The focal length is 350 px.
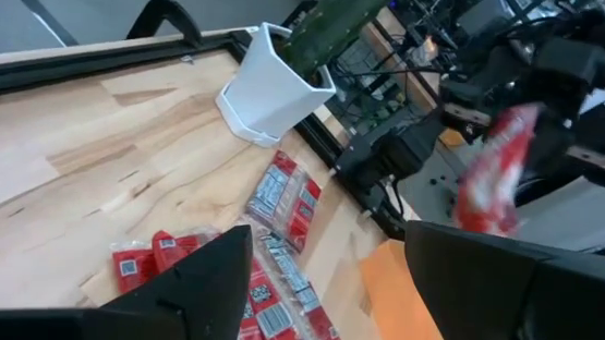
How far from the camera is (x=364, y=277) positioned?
0.576 meters

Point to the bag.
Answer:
(488,180)

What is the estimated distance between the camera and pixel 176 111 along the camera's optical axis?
1.623ft

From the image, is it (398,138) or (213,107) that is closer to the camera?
(213,107)

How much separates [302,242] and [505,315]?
447mm

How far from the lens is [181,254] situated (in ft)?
1.044

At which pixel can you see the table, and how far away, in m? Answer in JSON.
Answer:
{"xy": [333, 259], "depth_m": 0.552}

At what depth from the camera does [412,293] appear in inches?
19.92

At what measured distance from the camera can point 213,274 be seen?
6.9 centimetres

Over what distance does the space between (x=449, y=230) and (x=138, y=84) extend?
1.573 ft

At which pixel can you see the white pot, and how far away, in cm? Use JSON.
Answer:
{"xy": [269, 82], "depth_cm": 50.5}

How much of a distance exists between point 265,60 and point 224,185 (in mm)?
184

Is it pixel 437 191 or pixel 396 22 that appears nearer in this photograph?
pixel 396 22

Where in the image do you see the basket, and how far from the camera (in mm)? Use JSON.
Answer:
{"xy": [390, 294], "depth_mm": 532}

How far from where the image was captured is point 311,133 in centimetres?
70.6

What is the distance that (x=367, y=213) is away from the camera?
695 mm

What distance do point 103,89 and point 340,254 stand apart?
1.356 feet

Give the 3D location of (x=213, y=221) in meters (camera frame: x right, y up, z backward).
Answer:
(-0.110, -0.064, -0.432)

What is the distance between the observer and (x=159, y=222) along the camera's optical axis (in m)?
0.379

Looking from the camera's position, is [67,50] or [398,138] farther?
[398,138]

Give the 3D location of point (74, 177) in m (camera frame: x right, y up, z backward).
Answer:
(-0.225, -0.007, -0.341)
